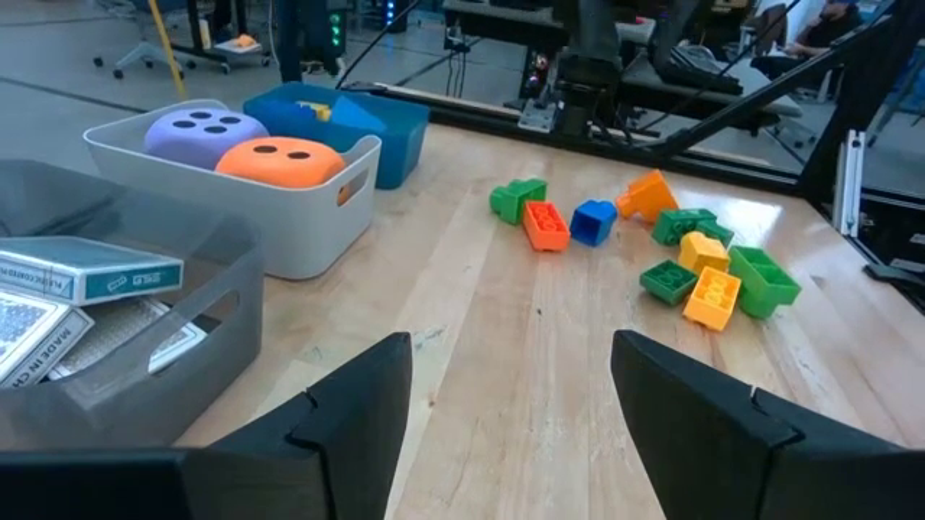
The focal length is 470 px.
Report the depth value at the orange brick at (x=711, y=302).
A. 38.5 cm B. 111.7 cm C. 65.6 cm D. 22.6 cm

A

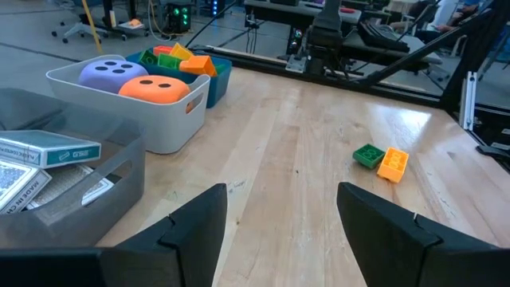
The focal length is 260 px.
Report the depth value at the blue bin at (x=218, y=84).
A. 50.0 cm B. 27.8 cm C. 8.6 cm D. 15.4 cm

A

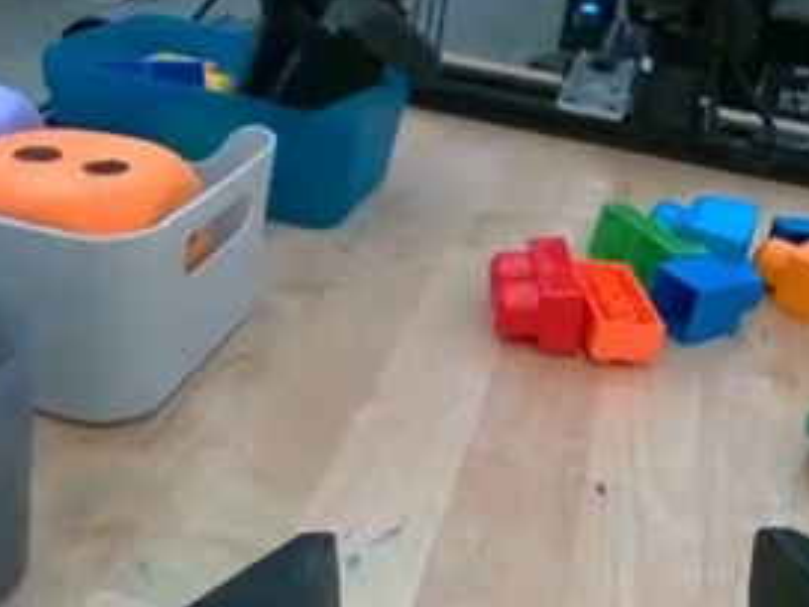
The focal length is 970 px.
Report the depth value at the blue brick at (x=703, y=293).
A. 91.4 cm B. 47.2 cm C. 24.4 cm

B

